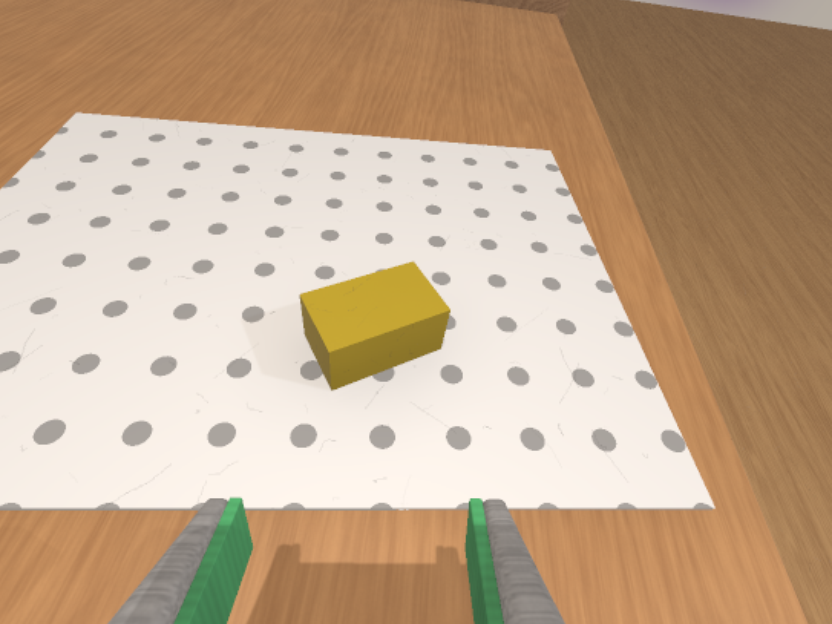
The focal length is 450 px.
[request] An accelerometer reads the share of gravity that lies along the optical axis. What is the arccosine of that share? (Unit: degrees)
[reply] Approximately 42°
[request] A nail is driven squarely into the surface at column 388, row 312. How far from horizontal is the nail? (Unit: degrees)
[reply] Approximately 90°
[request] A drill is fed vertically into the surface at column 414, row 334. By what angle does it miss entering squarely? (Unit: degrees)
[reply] Approximately 90°
